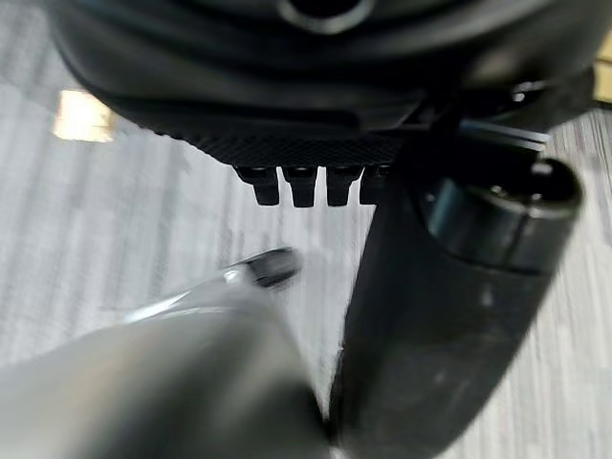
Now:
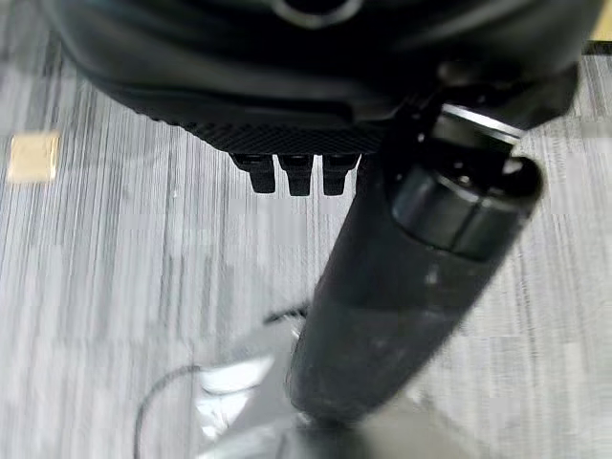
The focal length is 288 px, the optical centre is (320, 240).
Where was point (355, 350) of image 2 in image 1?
on the gripper
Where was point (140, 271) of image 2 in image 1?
[200, 242]
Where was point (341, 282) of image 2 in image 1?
on the gripper
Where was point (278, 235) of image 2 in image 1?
[335, 220]
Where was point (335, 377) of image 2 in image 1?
on the gripper
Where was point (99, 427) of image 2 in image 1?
hidden
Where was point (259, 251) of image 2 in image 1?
[317, 233]
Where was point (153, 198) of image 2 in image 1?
[216, 173]
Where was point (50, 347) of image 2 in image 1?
[94, 314]
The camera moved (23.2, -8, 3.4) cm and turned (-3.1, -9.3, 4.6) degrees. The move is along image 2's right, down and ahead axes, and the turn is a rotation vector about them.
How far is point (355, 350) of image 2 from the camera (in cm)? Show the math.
Same point in image 1: it moves with the camera, so can't triangulate
Depth ≈ 8.3 cm
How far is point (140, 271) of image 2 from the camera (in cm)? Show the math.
Same point in image 1: (200, 242)
Lens distortion: small
With the camera's turn undone = (200, 242) rotated by (3.1, 9.3, -4.6) degrees = (252, 234)
Shift in x = 252 - 140 = 112 px
Pixels from centre = 252 - 320 = -68 px
Depth = (focal length · move right - pixels from centre · move ahead) / shift = (288 · 23.2 - (-68) · 3.4) / 112 = (6681.6 - (-231.2)) / 112 = 6912.8 / 112 = 61.7 cm
